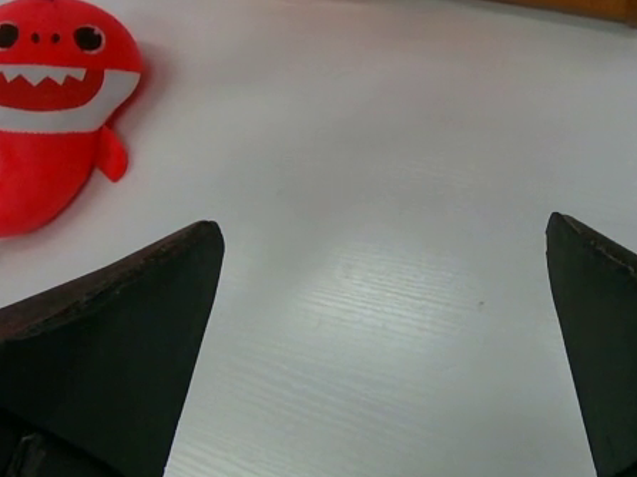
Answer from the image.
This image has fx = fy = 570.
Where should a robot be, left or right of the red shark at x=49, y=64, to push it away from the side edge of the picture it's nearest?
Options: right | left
left
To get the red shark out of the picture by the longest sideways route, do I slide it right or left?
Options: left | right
right
